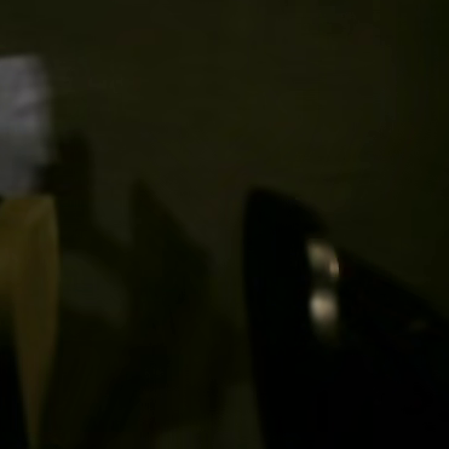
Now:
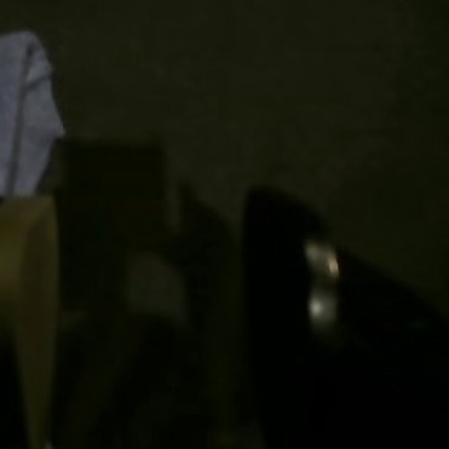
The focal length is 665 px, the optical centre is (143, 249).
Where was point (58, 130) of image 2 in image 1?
[42, 158]
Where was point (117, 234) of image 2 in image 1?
[97, 266]
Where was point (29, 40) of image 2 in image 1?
[26, 65]
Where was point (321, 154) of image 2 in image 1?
[299, 195]
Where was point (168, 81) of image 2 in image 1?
[156, 114]
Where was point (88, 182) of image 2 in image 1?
[71, 211]
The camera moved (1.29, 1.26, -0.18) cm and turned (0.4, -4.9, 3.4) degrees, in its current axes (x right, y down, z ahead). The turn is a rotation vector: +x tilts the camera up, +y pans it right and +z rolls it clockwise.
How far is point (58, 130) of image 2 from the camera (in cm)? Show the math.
Same point in image 1: (42, 158)
Lens distortion: small
With the camera's turn undone = (42, 158) rotated by (-0.4, 4.9, -3.4) degrees = (95, 168)
Parallax in y = 168 - 130 = 38 px
Pixels from centre = 168 - 249 = -81 px
Depth = (focal length * move down - pixels from centre * move ahead) / parallax = (665 * 1.26 - (-81) * (-0.18)) / 38 = (837.9 - 14.58) / 38 = 823.32 / 38 = 21.7 cm
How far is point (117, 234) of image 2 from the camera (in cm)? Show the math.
Same point in image 1: (97, 266)
Lens distortion: small
With the camera's turn undone = (97, 266) rotated by (-0.4, 4.9, -3.4) degrees = (155, 272)
Parallax in x = 155 - 117 = 38 px
Pixels from centre = 155 - 143 = 12 px
Depth = (focal length * move right - pixels from centre * move ahead) / parallax = (665 * 1.29 - 12 * (-0.18)) / 38 = (857.85 - (-2.16)) / 38 = 860.01 / 38 = 22.6 cm
